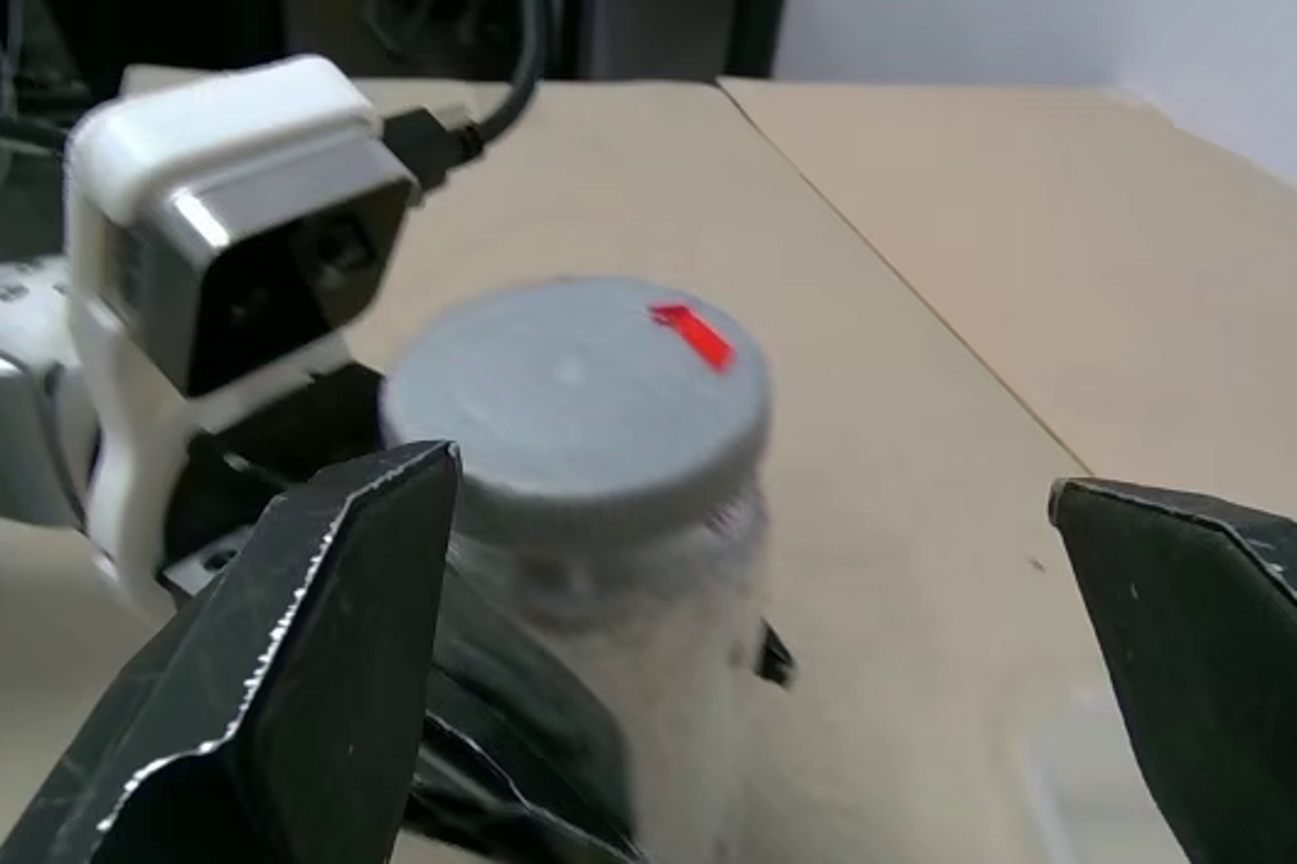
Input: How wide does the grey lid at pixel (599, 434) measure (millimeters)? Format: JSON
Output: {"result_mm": 53}
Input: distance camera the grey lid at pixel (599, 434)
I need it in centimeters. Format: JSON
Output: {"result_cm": 13}
